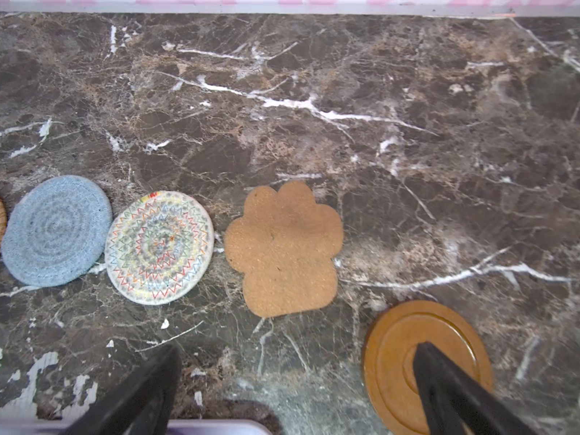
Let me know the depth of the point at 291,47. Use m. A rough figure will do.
Estimated at 0.30 m.
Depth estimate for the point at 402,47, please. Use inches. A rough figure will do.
About 11 in.
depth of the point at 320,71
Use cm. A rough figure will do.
Maybe 29 cm.
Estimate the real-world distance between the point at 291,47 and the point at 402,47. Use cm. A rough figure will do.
13 cm
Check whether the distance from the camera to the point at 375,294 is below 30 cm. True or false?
True.
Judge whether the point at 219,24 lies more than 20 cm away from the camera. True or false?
True.
